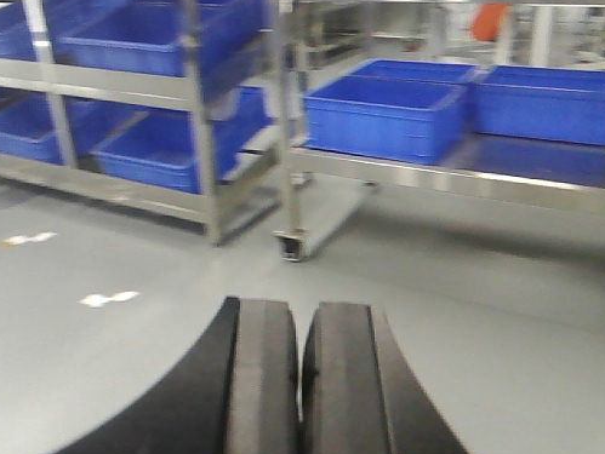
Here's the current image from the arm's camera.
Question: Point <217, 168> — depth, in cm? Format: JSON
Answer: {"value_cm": 206.9}

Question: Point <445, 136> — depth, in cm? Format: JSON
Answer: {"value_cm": 169.8}

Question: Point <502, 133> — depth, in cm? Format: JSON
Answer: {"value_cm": 183.4}

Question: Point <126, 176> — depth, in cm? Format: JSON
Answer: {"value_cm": 212.0}

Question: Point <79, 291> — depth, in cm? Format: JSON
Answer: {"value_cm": 183.5}

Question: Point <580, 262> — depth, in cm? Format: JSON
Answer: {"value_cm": 186.2}

